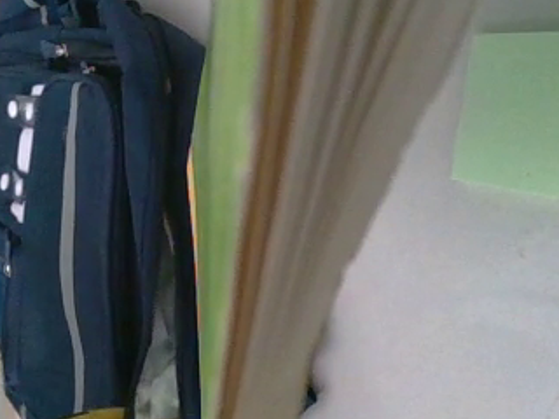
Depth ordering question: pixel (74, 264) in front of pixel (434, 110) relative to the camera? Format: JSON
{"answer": false}
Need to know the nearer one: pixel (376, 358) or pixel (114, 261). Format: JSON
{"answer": "pixel (376, 358)"}
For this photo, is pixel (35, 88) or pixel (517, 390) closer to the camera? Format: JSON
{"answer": "pixel (517, 390)"}
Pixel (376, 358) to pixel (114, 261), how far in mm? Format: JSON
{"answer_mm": 152}
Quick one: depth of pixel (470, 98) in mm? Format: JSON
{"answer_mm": 255}
